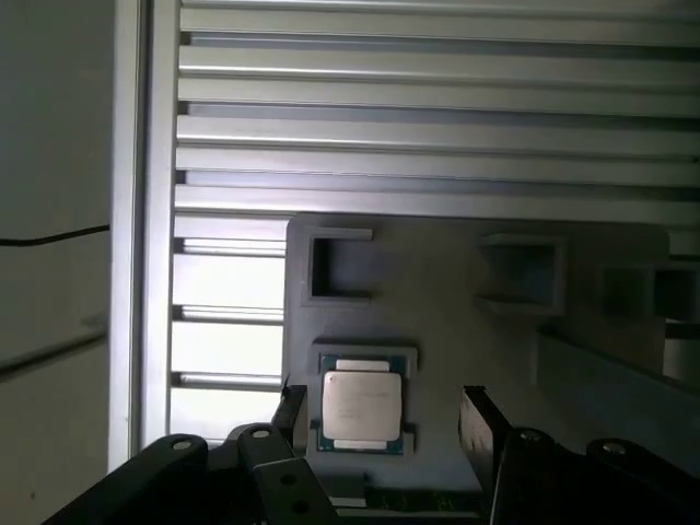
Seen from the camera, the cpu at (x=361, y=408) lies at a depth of 23.1 centimetres.
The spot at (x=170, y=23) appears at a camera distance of 24.6 centimetres.
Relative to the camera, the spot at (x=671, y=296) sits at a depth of 21.8 centimetres.
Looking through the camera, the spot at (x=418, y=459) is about 24.8 centimetres away.
